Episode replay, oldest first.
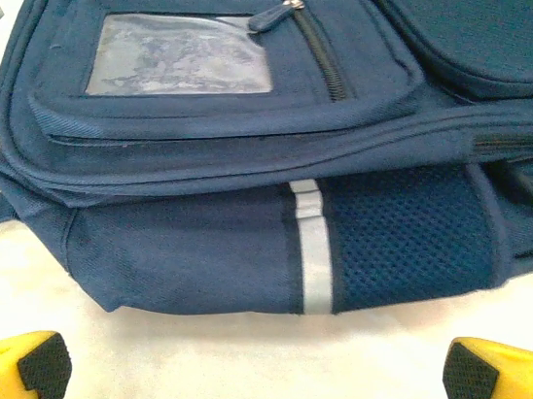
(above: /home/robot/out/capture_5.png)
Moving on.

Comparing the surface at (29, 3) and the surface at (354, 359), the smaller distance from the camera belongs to the surface at (354, 359).
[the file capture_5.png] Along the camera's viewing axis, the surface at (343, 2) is 22 centimetres out.
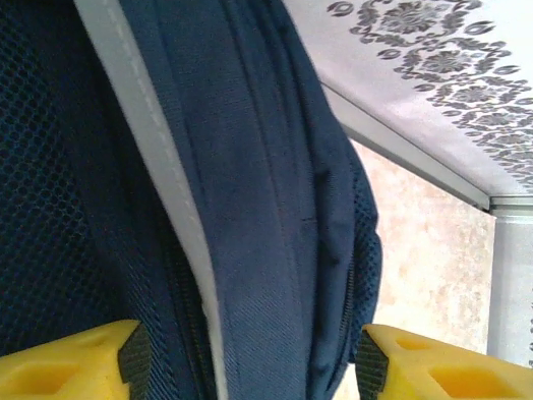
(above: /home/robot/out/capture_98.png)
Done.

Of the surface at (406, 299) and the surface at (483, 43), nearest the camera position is the surface at (483, 43).
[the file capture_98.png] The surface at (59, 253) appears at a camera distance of 9 centimetres.
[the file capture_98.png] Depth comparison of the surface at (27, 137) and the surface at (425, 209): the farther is the surface at (425, 209).
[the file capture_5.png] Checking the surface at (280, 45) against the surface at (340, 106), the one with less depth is the surface at (340, 106).
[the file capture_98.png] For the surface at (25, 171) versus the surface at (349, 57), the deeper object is the surface at (349, 57).
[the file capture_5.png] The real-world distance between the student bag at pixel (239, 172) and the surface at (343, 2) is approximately 14 centimetres.
